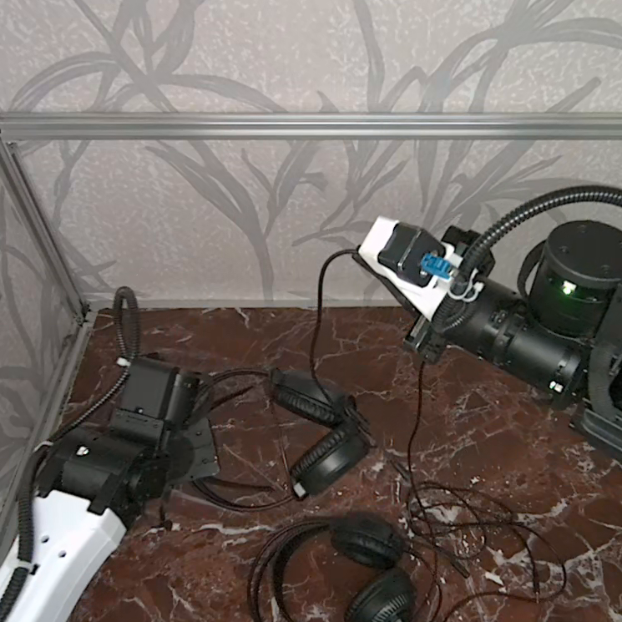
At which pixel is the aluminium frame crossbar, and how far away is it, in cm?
(13, 129), 95.6 cm
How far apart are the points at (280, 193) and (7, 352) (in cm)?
53.9
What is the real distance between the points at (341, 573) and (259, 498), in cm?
17.6
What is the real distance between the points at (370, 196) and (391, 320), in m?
0.251
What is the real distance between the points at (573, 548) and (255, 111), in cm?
82.9
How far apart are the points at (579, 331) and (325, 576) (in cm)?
62.8
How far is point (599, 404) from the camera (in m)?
0.397
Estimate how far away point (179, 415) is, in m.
0.580
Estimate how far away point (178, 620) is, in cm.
85.1
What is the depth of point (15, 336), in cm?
106.3
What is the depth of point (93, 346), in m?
1.171
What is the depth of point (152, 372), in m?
0.558
